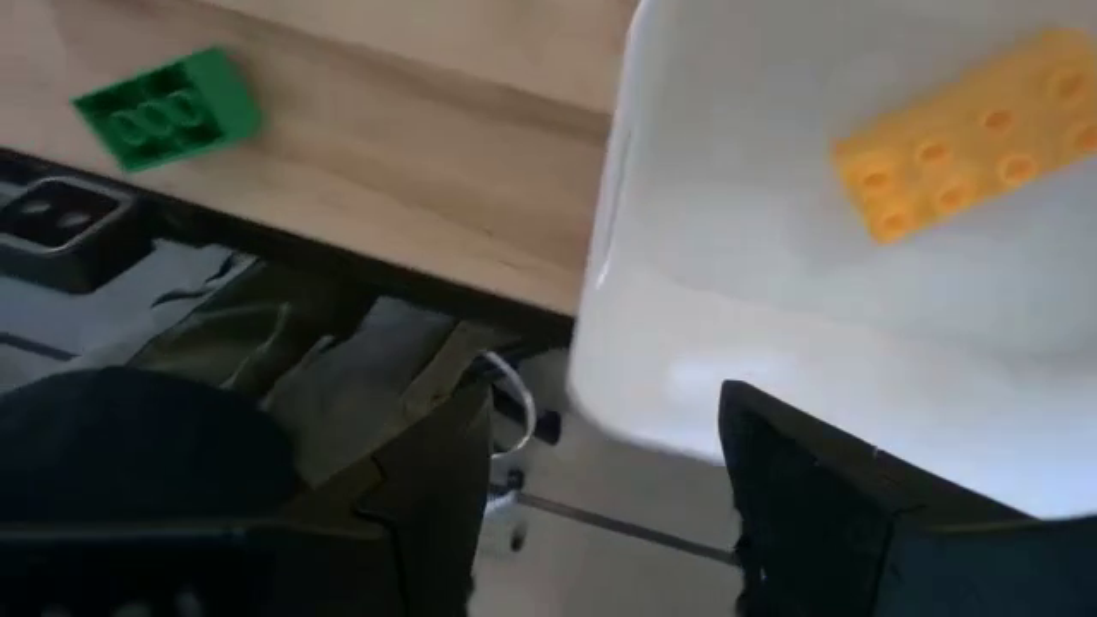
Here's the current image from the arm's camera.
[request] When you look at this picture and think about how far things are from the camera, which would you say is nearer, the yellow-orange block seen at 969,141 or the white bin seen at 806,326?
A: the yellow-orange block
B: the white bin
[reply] A: the yellow-orange block
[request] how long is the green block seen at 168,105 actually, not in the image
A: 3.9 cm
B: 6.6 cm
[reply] B: 6.6 cm
